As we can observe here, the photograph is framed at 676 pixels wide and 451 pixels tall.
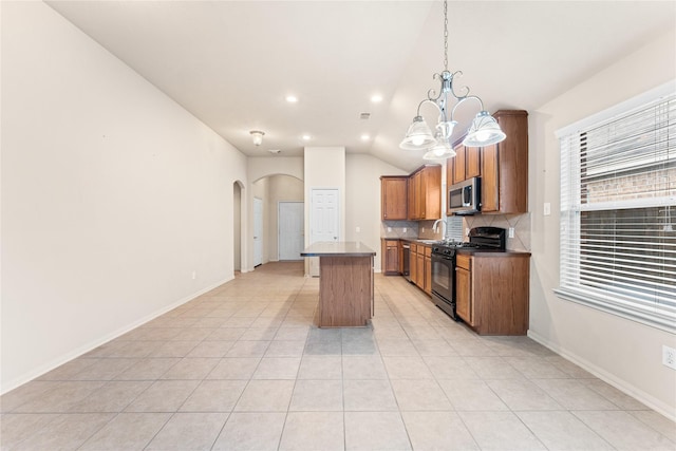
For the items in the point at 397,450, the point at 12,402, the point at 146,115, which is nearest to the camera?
the point at 397,450

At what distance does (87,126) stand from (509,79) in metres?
4.03

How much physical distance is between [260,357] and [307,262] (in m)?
3.96

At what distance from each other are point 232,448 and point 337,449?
0.56 meters

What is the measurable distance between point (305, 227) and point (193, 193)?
2517mm

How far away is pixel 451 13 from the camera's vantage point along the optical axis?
221 cm

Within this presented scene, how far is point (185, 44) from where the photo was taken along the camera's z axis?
9.03ft

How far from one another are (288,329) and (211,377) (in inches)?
43.4

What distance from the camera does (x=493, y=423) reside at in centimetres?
167

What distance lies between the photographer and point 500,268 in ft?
9.78

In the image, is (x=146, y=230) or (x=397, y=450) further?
(x=146, y=230)

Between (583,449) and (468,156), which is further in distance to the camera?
(468,156)

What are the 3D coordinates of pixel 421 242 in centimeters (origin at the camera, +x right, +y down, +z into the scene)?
(152, 31, 502)

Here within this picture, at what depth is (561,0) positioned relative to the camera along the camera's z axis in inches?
70.8

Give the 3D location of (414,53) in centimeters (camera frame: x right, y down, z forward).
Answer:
(79, -177, 286)

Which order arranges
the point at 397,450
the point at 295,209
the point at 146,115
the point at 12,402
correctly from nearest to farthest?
the point at 397,450, the point at 12,402, the point at 146,115, the point at 295,209

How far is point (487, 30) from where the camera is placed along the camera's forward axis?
2230 millimetres

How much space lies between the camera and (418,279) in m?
5.06

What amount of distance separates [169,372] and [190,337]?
727mm

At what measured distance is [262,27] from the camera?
2.51m

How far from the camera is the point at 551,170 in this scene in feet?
8.75

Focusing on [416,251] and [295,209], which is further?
[295,209]

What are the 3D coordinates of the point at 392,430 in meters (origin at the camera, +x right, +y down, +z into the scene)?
(0.32, 1.19, 1.61)
